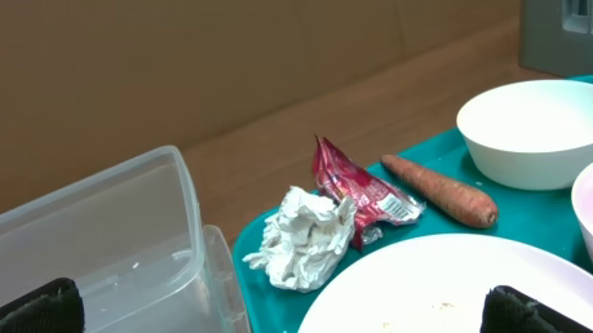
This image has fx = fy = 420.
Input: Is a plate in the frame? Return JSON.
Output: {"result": true}
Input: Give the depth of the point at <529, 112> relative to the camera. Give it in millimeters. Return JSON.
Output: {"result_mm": 383}
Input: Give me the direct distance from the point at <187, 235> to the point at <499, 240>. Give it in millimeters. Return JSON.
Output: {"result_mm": 266}
